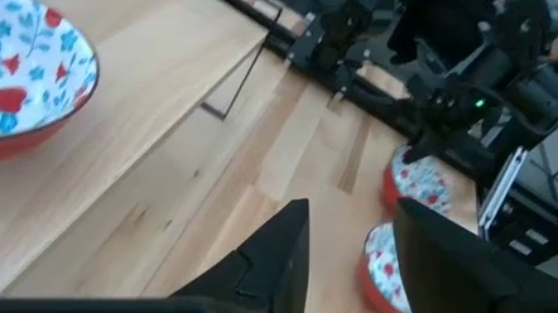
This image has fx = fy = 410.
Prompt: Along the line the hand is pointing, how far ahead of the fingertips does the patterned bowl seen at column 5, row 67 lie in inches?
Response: 6

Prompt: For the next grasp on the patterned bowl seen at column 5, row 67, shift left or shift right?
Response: left

